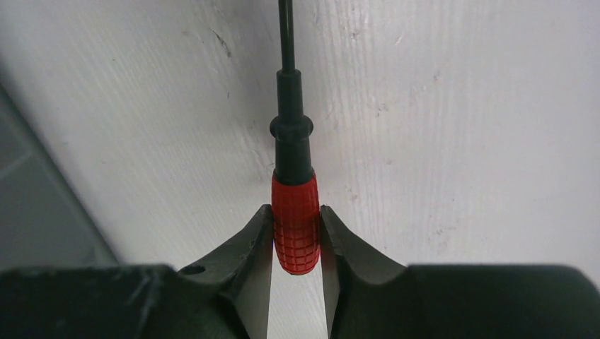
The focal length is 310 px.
estimated 3D distance, the surface at 140,36 to the surface at 284,147 = 3 inches
the surface at 261,167 range from camera = 7 inches
distance camera to the surface at 71,253 = 7 inches
the surface at 110,203 camera range = 7 inches
lens-to-surface at 140,36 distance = 5 inches
lens-to-surface at 303,223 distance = 5 inches
range delta the surface at 366,126 minus the surface at 284,147 = 2 inches
